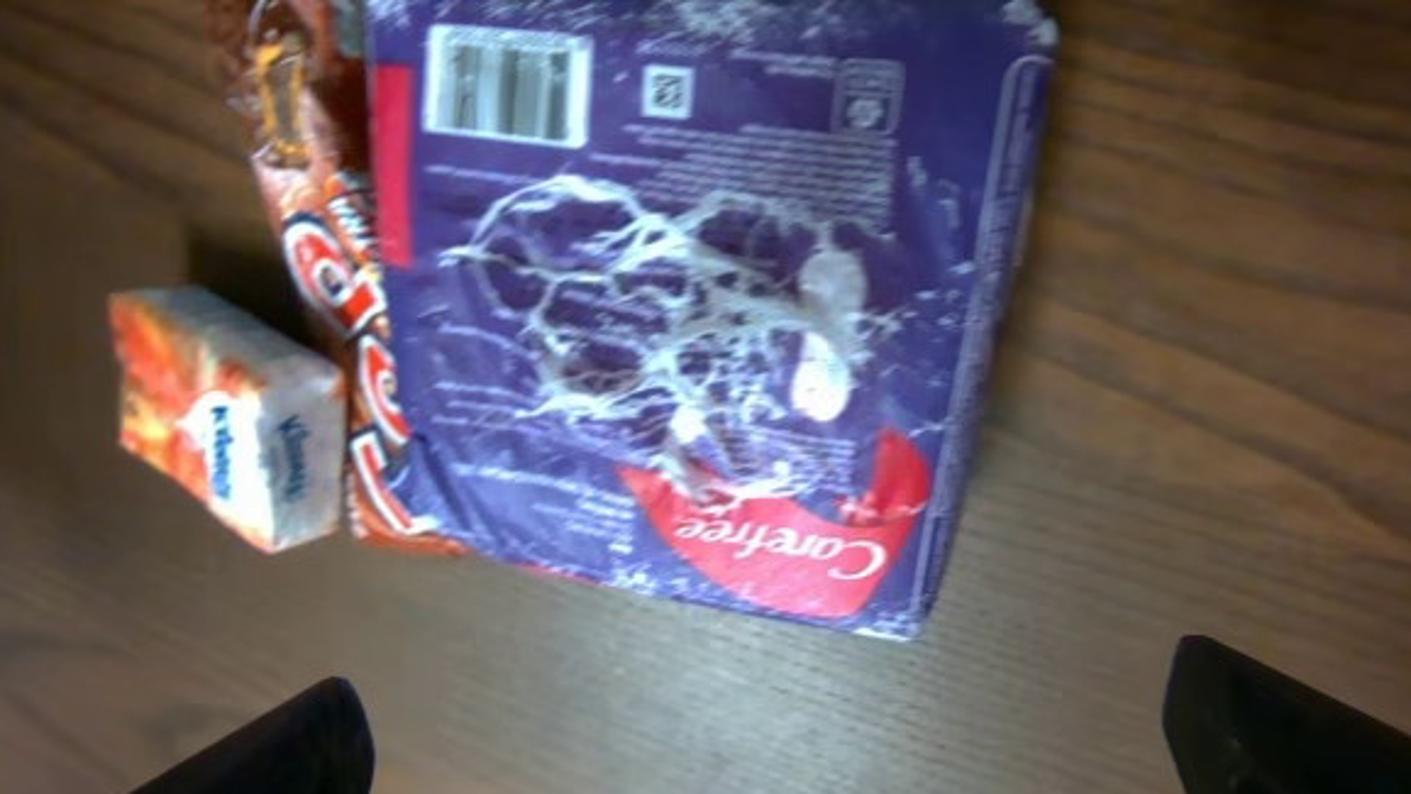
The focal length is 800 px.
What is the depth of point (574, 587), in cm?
24.3
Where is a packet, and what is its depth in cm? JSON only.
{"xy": [230, 394], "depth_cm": 19.9}
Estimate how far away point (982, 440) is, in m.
0.198
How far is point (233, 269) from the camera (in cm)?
23.7
